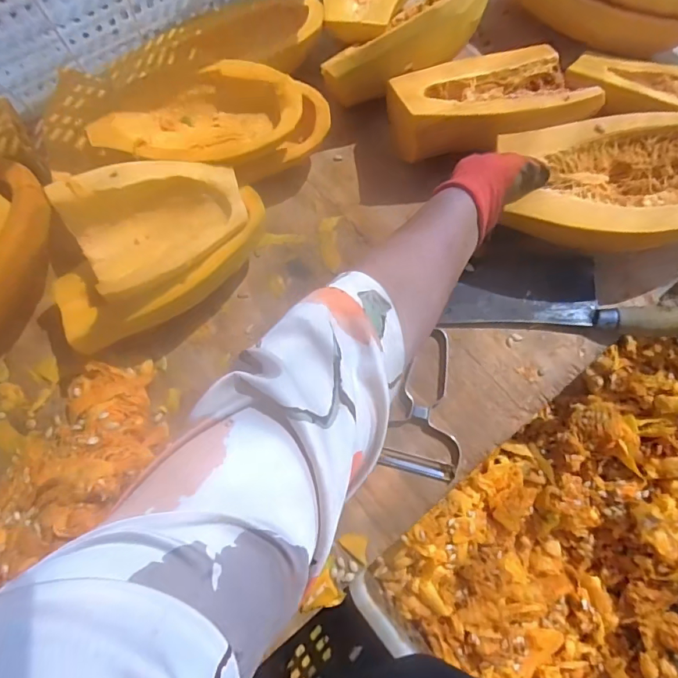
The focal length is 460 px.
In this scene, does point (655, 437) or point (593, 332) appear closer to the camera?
point (593, 332)

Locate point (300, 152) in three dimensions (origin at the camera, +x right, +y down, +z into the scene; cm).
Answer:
(-4.2, -20.6, 51.1)

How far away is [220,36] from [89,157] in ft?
0.716

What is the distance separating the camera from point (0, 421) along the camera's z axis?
47.3 centimetres

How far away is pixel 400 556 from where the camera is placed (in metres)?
0.535

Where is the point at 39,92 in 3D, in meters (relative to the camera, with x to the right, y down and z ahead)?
(-0.376, -0.310, 0.580)

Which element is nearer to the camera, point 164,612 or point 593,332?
point 164,612

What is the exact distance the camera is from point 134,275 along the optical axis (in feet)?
1.357

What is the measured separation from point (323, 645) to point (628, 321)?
0.585 metres

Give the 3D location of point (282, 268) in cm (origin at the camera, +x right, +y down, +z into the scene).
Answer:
(-6.4, -8.0, 52.9)

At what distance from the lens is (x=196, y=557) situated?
0.481ft

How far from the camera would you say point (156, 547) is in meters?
0.144

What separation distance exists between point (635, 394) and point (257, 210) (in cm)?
49.9

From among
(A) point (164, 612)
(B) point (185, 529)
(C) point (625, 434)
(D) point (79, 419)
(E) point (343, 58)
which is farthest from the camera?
(C) point (625, 434)

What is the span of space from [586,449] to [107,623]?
0.588 meters

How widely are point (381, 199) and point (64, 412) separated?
1.430 feet

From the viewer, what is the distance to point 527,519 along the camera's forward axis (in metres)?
0.588

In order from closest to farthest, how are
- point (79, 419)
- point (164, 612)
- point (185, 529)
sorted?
point (164, 612)
point (185, 529)
point (79, 419)

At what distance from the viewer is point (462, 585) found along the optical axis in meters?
0.550

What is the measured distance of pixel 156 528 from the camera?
149mm

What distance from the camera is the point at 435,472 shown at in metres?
0.448

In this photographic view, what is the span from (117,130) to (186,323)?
207 mm

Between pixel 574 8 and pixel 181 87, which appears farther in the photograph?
pixel 574 8
